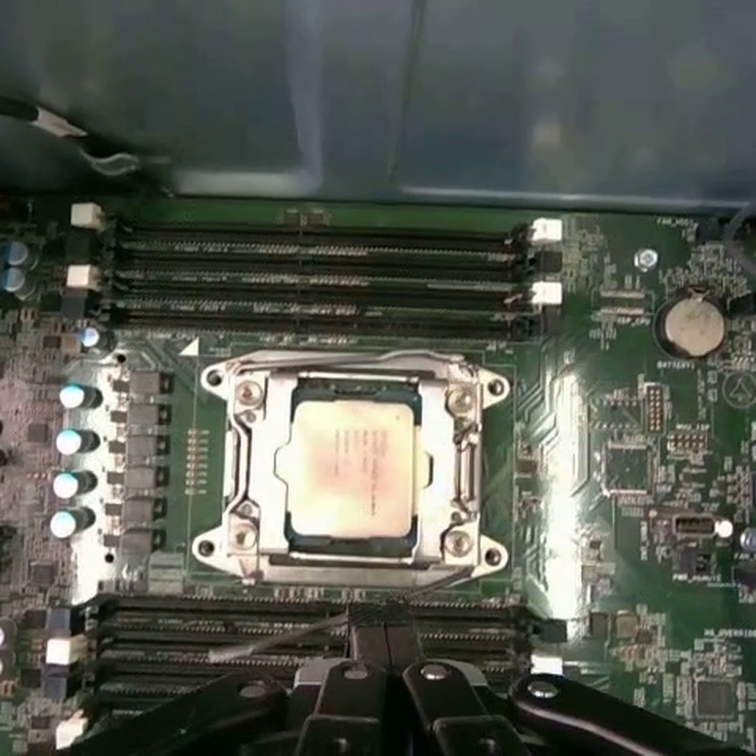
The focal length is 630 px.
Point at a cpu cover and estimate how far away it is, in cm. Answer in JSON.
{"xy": [257, 473], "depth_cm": 20.1}
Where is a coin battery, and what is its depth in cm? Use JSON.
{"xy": [693, 326], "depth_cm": 20.7}
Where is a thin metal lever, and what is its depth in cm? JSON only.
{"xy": [271, 640], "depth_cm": 20.0}
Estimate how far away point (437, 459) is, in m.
0.20
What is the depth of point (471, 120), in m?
0.16
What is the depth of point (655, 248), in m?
0.22
